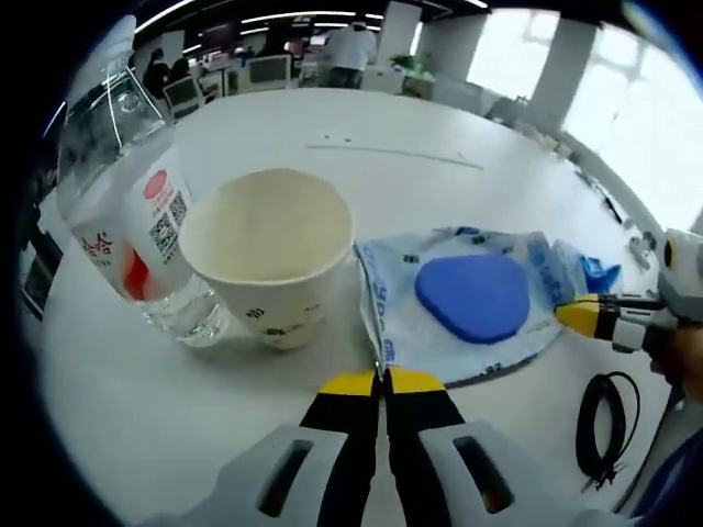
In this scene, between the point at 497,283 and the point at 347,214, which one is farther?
the point at 497,283

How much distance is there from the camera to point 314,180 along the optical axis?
0.096m

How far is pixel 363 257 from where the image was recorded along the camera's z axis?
6.31 inches

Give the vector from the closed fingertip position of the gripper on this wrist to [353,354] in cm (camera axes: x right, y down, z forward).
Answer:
(-1.0, -0.1, 0.8)

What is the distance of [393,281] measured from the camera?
0.160m

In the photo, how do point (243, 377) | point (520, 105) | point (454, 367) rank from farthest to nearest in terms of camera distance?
point (520, 105), point (454, 367), point (243, 377)

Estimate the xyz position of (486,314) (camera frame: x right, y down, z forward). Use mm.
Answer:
(80, 31, 151)

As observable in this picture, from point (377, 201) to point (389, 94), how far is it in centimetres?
72.3

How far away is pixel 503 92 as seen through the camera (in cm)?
225.6

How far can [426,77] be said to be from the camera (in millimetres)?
2215

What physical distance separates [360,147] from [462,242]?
8.34 inches

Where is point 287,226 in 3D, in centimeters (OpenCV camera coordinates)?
(-4.4, -2.2, 11.0)

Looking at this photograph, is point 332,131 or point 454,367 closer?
point 454,367

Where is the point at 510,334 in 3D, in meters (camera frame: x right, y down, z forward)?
(0.100, 0.047, 0.146)

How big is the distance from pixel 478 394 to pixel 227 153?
404 millimetres

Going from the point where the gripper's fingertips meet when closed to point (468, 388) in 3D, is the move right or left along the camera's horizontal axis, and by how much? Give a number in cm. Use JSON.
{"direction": "right", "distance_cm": 6.3}

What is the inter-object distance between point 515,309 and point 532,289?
0.042m

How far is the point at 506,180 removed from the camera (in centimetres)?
34.1

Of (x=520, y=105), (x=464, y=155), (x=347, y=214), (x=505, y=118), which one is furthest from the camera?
(x=505, y=118)

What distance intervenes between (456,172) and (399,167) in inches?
3.64

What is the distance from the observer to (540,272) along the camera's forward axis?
0.615 ft

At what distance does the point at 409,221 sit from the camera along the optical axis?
8.49 inches

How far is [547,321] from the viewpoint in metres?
0.160

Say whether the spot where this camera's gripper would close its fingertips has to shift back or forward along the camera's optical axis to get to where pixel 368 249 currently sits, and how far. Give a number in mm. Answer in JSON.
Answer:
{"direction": "forward", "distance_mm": 44}

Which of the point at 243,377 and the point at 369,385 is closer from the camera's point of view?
the point at 369,385

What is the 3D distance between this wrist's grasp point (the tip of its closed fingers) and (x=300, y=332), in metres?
0.044

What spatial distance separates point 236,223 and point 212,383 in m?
0.095
